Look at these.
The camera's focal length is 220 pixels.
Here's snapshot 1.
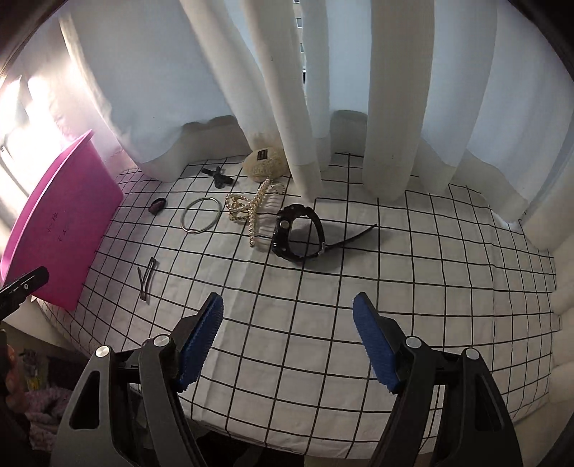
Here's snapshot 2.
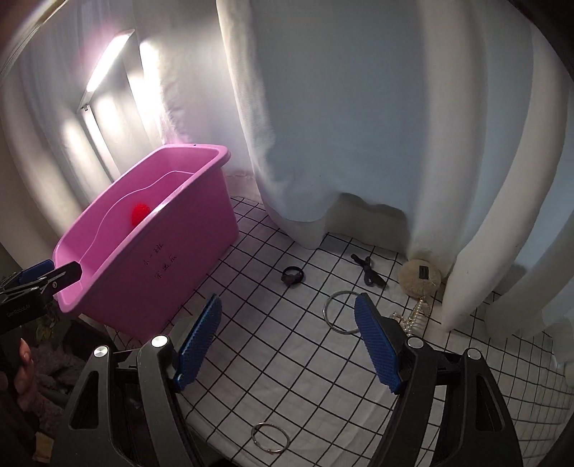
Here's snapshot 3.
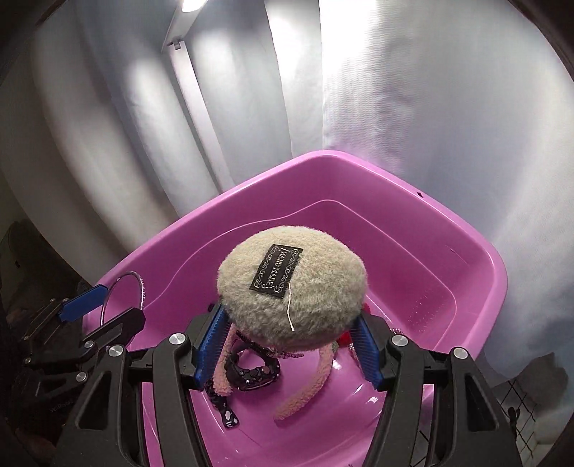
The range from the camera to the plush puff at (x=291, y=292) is 9.1 cm.
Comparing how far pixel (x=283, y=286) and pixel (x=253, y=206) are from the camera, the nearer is pixel (x=283, y=286).
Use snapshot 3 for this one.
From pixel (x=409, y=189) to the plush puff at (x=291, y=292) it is 16.0 cm.
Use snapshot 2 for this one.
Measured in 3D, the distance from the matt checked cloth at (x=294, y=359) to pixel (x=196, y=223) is 25.3 cm.
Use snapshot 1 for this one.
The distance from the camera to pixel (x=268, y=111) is 27.3 cm.
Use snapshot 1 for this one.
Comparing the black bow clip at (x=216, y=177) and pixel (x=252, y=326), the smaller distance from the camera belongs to pixel (x=252, y=326).
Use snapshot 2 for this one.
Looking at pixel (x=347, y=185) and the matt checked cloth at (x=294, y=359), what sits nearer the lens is the matt checked cloth at (x=294, y=359).
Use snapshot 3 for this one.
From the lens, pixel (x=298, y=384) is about 25.2 cm away.
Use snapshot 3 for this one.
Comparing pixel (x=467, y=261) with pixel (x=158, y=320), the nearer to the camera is pixel (x=467, y=261).
